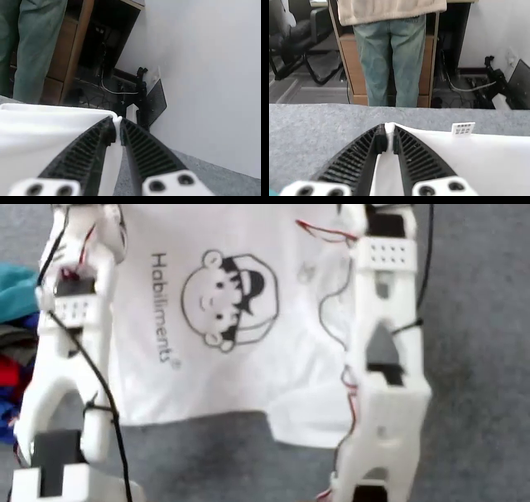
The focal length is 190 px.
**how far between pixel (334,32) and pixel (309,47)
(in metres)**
0.34 m.

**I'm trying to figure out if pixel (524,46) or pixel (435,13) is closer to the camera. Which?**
Pixel (435,13).

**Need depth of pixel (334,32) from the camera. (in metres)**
1.85 m.

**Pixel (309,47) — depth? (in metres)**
1.62 m.

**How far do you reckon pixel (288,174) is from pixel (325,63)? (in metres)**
1.91 m.

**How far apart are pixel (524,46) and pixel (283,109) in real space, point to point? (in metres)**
1.49 m.

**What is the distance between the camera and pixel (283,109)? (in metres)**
0.39 m.

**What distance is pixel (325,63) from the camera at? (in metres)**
2.03 m.

